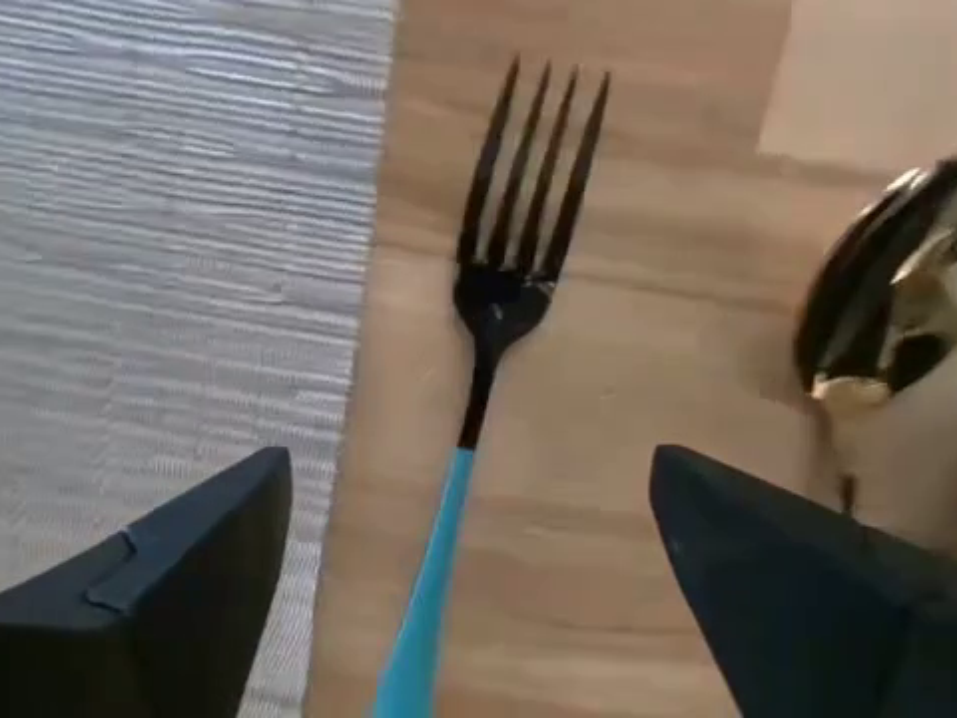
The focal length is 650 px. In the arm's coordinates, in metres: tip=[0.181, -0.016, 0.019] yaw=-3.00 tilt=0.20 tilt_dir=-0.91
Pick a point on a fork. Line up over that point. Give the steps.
Fork: pixel (493, 342)
Going straight down, the gripper lands at: (480, 413)
Gap right in the image ~ 0.003 m
Gap up in the image ~ 0.017 m
Image right, in the arm's axes = (cos(yaw), sin(yaw)) = (cos(-3.00), sin(-3.00)) = (-0.990, -0.141)
Image up, in the arm's axes = (-sin(yaw), cos(yaw)) = (0.141, -0.990)
Move = gap right * image right + gap up * image up = 0.003 * (-0.990, -0.141) + 0.017 * (0.141, -0.990) = (-0.001, -0.017) m
Goal = tip + move = (0.181, -0.016) + (-0.001, -0.017) = (0.180, -0.033) m
Distance to move = sqrt((-0.001)**2 + (-0.017)**2) = 0.017 m
Lined up before the move (within 0.02 m)? 0.017 < 0.02, so yes
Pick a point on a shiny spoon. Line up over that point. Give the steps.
Shiny spoon: pixel (894, 280)
Going straight down, the gripper lands at: (480, 413)
Gap right in the image ~ 0.082 m
Gap up in the image ~ 0.031 m
Image right, in the arm's axes = (cos(yaw), sin(yaw)) = (cos(-3.00), sin(-3.00)) = (-0.990, -0.141)
Image up, in the arm's axes = (-sin(yaw), cos(yaw)) = (0.141, -0.990)
Move = gap right * image right + gap up * image up = 0.082 * (-0.990, -0.141) + 0.031 * (0.141, -0.990) = (-0.077, -0.042) m
Goal = tip + move = (0.181, -0.016) + (-0.077, -0.042) = (0.104, -0.058) m
Distance to move = sqrt((-0.077)**2 + (-0.042)**2) = 0.088 m
Lined up before the move (within 0.02 m)? 0.088 >= 0.02, so no
